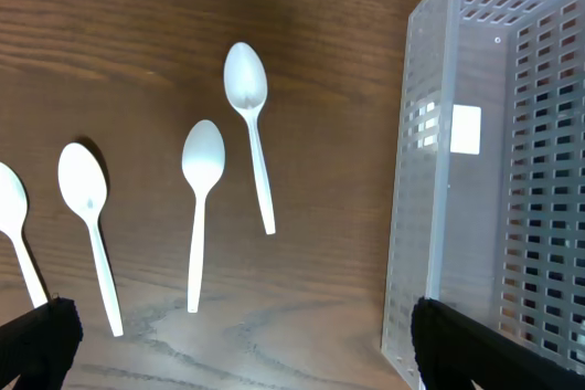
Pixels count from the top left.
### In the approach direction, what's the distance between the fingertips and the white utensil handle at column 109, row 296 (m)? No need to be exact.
Roughly 0.17 meters ahead of the tips.

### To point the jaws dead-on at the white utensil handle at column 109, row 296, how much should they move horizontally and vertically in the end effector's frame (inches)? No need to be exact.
The gripper should go 4 inches to the left and 6 inches down.

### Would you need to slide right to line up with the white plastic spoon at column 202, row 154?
no

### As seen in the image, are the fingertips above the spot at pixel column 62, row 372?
Yes.

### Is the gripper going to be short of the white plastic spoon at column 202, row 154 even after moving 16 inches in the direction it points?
no

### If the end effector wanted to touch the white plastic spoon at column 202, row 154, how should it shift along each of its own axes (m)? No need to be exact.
The TCP reaches the white plastic spoon at column 202, row 154 after a tool-frame translation of 0.03 meters to the left, 0.04 meters down and 0.23 meters forward.

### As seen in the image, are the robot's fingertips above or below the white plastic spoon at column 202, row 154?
The robot's fingertips appear below the white plastic spoon at column 202, row 154 in the image.

